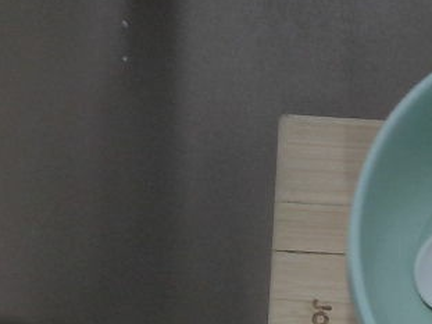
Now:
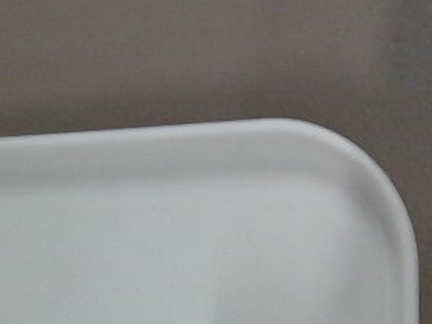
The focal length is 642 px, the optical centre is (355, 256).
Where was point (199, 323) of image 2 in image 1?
out of view
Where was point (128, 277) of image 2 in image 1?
out of view
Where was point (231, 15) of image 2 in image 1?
out of view
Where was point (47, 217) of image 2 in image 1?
out of view
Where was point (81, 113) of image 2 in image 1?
out of view
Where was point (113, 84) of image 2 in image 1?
out of view
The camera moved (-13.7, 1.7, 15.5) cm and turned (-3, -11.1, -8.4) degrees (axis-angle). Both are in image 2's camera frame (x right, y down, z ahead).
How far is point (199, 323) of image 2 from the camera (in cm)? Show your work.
Match in image 1: out of view, so can't triangulate
Depth ~ 18.6 cm
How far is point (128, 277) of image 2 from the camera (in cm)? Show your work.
Match in image 1: out of view, so can't triangulate
Depth ~ 18.9 cm
